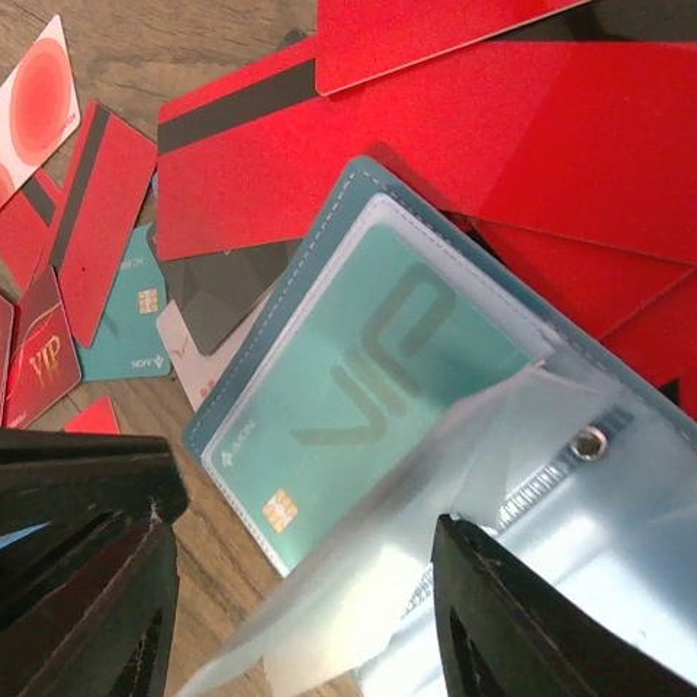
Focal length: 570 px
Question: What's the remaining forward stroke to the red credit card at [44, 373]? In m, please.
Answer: 0.148 metres

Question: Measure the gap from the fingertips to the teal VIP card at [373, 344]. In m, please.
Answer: 0.053 metres

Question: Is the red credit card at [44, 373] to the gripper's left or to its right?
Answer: left

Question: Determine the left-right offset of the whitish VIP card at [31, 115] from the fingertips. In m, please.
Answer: left: 0.124 metres

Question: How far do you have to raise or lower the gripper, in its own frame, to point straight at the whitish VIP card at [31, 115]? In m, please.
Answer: up: 0.059 metres

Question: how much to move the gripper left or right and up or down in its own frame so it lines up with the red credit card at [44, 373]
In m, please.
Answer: left: 0.115 metres, down: 0.045 metres

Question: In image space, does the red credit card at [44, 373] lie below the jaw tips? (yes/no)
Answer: no

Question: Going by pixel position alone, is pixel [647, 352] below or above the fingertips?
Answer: above

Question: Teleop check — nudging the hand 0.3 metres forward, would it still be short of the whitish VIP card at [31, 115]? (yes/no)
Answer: no

